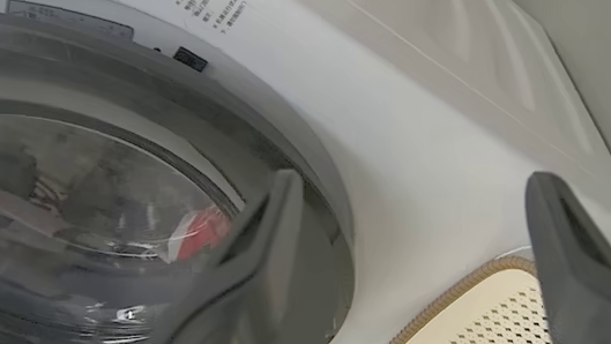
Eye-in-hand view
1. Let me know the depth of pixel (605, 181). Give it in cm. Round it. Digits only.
51
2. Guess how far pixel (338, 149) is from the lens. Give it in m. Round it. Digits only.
0.45
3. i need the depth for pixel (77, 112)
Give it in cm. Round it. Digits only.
40
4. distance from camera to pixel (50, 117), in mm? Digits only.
415
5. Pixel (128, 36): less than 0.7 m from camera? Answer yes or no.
Yes.
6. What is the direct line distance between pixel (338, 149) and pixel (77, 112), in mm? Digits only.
184
